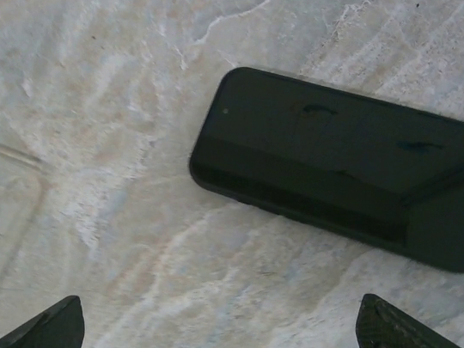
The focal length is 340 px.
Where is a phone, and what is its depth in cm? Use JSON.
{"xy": [385, 174], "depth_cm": 16.6}
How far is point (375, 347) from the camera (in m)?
0.083
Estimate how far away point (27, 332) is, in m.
0.070
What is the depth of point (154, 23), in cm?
22.5
